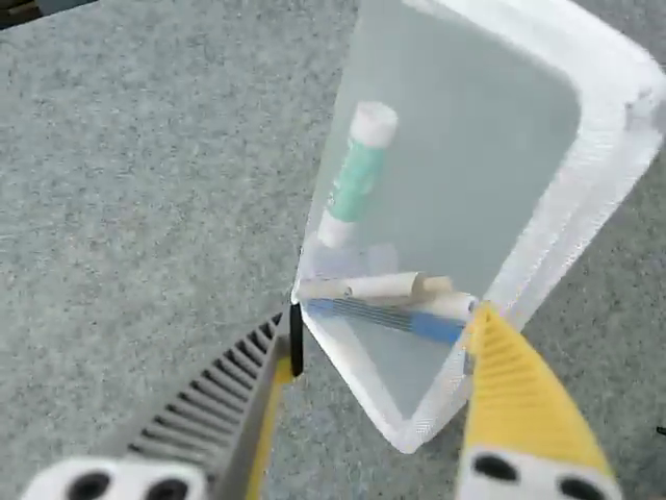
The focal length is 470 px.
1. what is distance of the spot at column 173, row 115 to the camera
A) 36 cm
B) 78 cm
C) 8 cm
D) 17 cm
A
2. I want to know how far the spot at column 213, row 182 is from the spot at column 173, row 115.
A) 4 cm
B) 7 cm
B
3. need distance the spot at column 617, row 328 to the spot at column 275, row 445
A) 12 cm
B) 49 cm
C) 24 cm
C
